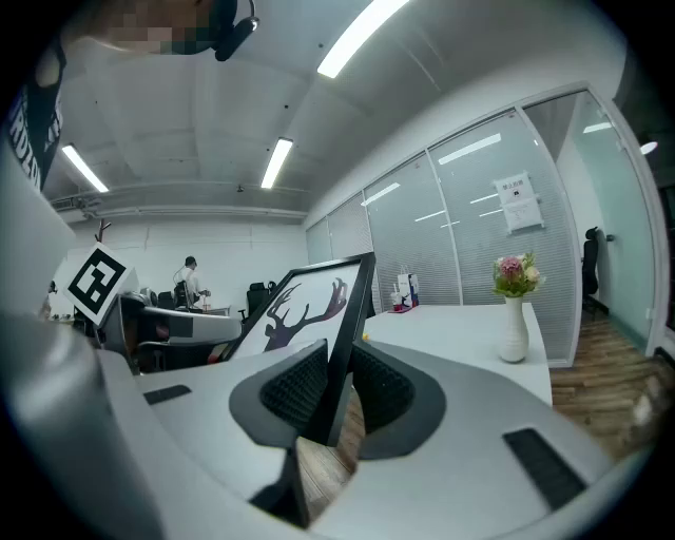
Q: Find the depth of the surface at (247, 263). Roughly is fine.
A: ~144 in
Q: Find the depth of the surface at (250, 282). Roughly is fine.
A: ~143 in
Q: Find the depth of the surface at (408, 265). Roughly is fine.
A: ~73 in
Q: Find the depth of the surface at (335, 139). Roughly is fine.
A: ~104 in
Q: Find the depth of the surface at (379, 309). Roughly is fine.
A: ~91 in
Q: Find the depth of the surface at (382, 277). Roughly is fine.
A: ~88 in
